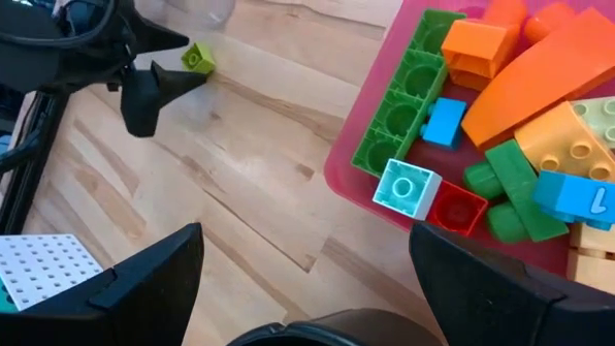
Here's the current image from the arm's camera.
After mirroring the image left-to-right, is the yellow rounded block @ [563, 149] on the right or left side? left
Suppose a robot must pull the yellow rounded block @ [563, 149], not push it, so it lines up with the image centre. Which side of the yellow rounded block @ [563, 149] should the gripper hold, left or right? left
Want the light blue block @ [410, 182] closer to the image centre? Push it from which side, left or right? right
If you stood in front of the camera, facing it, which way, left or right, would you turn your head to look straight at the small light-blue block @ [575, 197]? left
Viewed in portrait after a clockwise quarter-turn, does the small light-blue block @ [575, 197] lie toward the top or bottom? bottom
